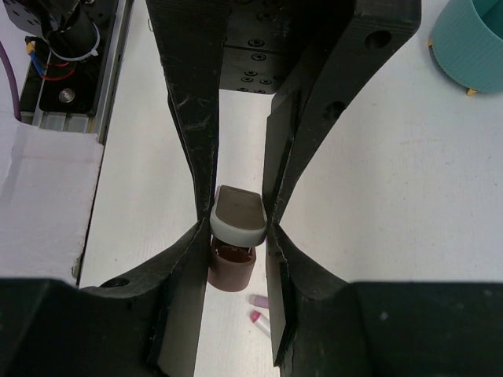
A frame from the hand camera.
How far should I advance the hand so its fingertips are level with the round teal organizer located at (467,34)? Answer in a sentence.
The round teal organizer located at (467,34) lies ahead of the gripper tips, along the gripper axis, by 28.7 centimeters.

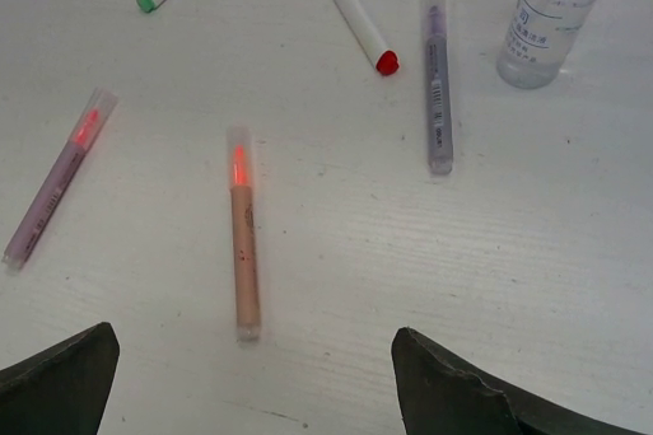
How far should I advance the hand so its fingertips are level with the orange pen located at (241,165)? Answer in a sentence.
The orange pen located at (241,165) lies ahead of the gripper tips, along the gripper axis, by 13.8 centimeters.

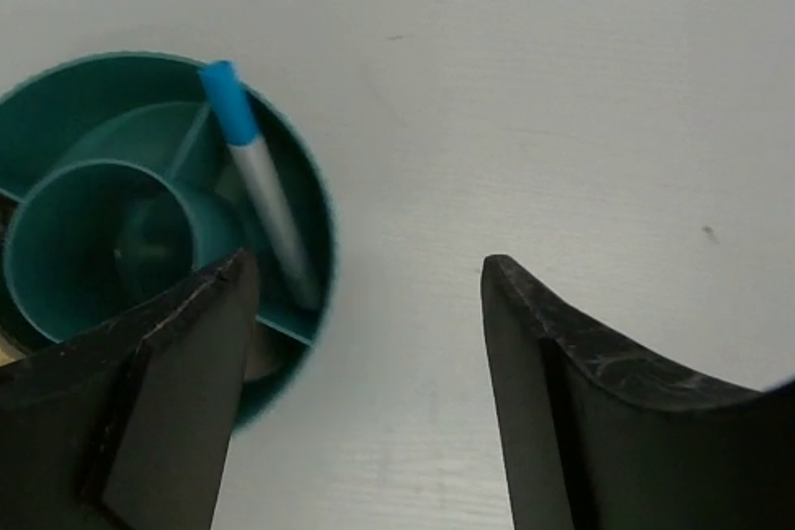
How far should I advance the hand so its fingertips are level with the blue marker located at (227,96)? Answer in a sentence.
The blue marker located at (227,96) lies ahead of the gripper tips, along the gripper axis, by 8.9 centimeters.

